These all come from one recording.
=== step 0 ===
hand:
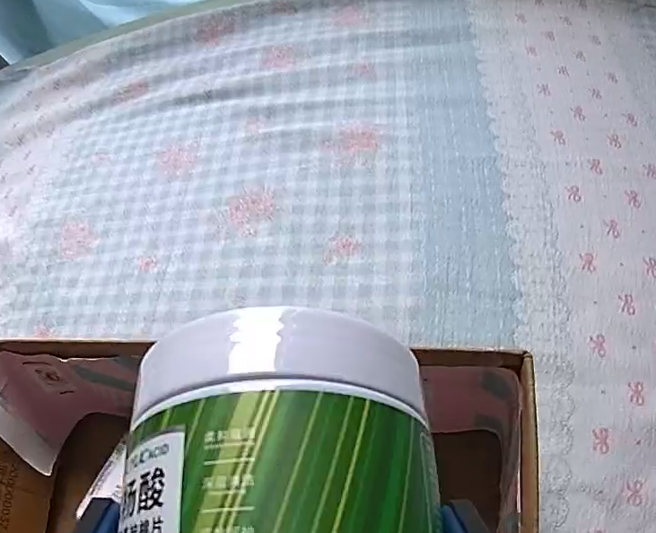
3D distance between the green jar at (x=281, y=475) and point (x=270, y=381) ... 1.8 centimeters
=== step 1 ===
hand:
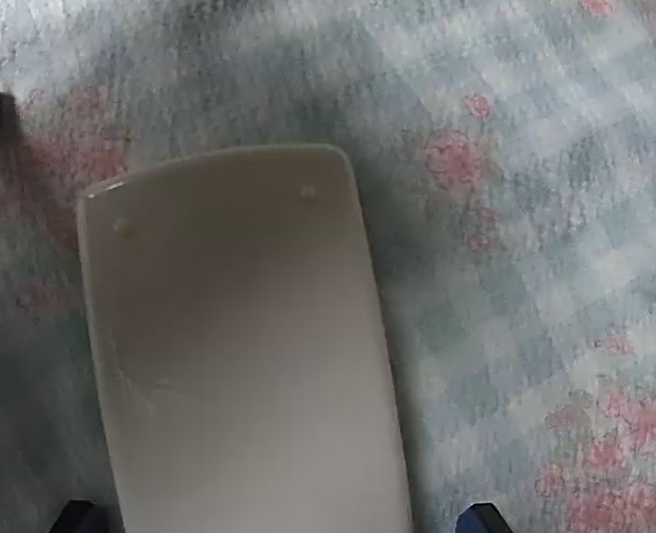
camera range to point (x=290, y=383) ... 10.3 centimeters
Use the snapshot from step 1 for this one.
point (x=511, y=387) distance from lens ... 11.4 centimeters
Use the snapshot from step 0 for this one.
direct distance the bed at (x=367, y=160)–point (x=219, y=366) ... 36.5 centimeters
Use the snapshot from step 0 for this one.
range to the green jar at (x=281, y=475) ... 8.7 centimeters
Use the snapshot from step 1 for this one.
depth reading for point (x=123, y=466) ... 9.6 centimeters
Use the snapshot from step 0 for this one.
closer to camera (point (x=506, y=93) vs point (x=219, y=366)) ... Point (x=219, y=366)
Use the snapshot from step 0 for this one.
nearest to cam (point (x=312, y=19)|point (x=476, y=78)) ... Point (x=476, y=78)
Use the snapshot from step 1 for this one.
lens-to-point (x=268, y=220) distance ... 10.9 centimeters
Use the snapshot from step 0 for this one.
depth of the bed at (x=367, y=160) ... 44.7 centimeters
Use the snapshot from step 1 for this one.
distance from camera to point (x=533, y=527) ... 10.9 centimeters
